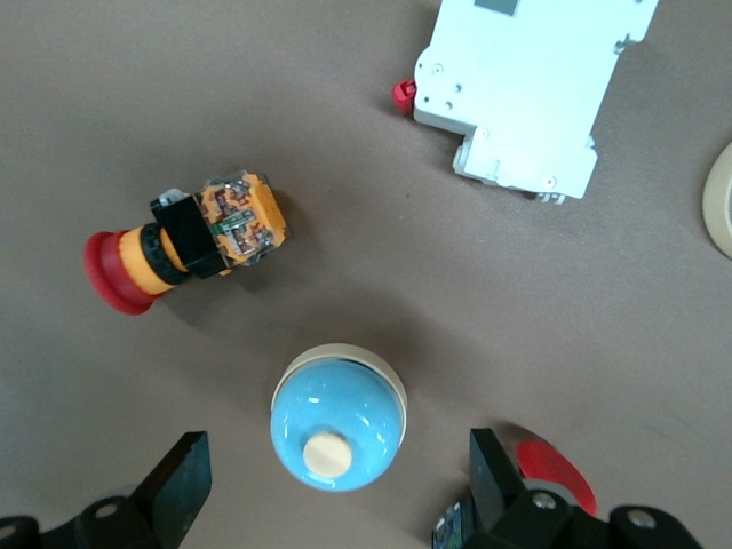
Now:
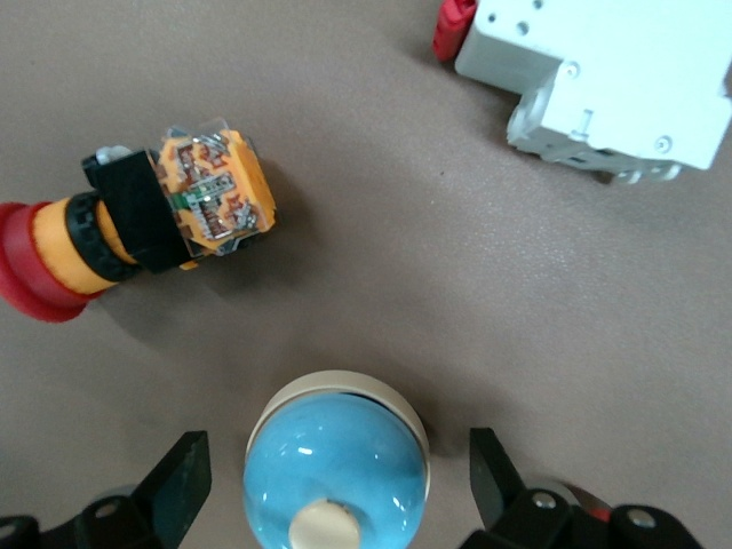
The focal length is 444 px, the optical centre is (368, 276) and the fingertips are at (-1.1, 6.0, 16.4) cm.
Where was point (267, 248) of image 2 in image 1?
[280, 255]
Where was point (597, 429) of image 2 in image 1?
[533, 382]
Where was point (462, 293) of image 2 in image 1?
[427, 282]
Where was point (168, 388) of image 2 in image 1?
[213, 357]
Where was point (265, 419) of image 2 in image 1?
[286, 378]
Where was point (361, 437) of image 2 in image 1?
[352, 390]
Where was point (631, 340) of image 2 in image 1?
[556, 315]
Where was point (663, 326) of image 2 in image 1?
[579, 304]
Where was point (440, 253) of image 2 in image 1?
[409, 254]
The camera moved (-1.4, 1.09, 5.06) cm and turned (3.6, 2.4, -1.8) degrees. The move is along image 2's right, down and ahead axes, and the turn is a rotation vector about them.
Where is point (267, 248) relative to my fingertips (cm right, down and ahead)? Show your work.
In image 1: (280, 255)
Lens distortion: small
With the camera's turn undone = (280, 255) rotated by (-3.6, -2.4, 1.8) degrees = (261, 280)
Disparity in y = 280 - 248 = 32 px
Pixels from centre = 280 - 276 = 4 px
Depth = (focal length * move down - pixels from centre * move ahead) / disparity = (444 * 1.09 - 4 * 5.06) / 32 = (483.96 - 20.24) / 32 = 463.72 / 32 = 14.5 cm
Right of the camera = (x - centre x) * depth / focal length = (267 - 368) * 14.5 / 444 = -3.3 cm
Down from the camera = (y - centre y) * depth / focal length = (248 - 276) * 14.5 / 444 = -0.9 cm
Offset = (right, down, depth) - fingertips = (-3.3, -0.9, 14.5) - (-1.1, 6.0, 16.4) = (-2.2, -6.9, -1.9) cm
Between the fingers? no
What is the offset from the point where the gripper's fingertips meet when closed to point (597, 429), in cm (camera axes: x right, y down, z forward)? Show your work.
In image 1: (533, 382)
Lens distortion: small
With the camera's turn undone = (533, 382) rotated by (-3.6, -2.4, 1.8) degrees = (511, 415)
Disparity in x = 511 - 597 = -86 px
Pixels from centre = 511 - 368 = 143 px
Depth = (focal length * move right - pixels from centre * move ahead) / disparity = (444 * (-1.4) - 143 * 5.06) / (-86) = (-621.6 - 723.58) / (-86) = -1345.18 / (-86) = 15.6 cm
Right of the camera = (x - centre x) * depth / focal length = (597 - 368) * 15.6 / 444 = 8.0 cm
Down from the camera = (y - centre y) * depth / focal length = (429 - 276) * 15.6 / 444 = 5.4 cm
Offset = (right, down, depth) - fingertips = (8.0, 5.4, 15.6) - (-1.1, 6.0, 16.4) = (9.1, -0.6, -0.8) cm
Between the fingers? no
